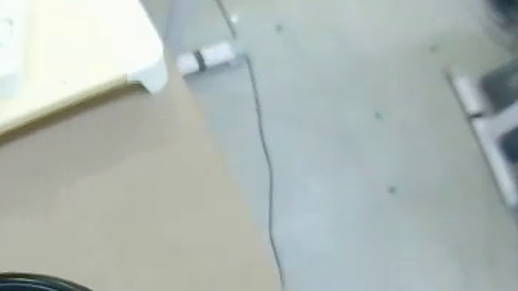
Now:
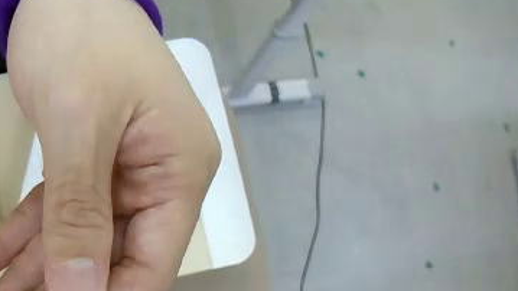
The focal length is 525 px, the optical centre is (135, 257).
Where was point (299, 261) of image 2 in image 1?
[262, 211]
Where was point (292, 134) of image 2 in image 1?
[226, 95]
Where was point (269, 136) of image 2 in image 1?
[204, 101]
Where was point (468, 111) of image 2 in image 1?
[391, 41]
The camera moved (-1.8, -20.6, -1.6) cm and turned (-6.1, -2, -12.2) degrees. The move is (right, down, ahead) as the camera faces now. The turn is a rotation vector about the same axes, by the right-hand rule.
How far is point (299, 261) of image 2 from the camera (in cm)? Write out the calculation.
In image 1: (262, 211)
Lens distortion: small
With the camera's turn undone = (262, 211) rotated by (6.1, 2, 12.2) degrees = (296, 184)
Shift in y = 184 - 261 = -77 px
Pixels from centre = 184 - 257 = -73 px
Depth = (focal length * move down - pixels from centre * move ahead) / shift = (525 * (-20.6) - (-73) * (-1.6)) / (-77) = (-10815 - 116.8) / (-77) = -10931.8 / (-77) = 142.0 cm
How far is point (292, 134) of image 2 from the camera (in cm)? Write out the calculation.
In image 1: (226, 95)
Lens distortion: too large to triangulate
Estimated depth ~ 141.6 cm
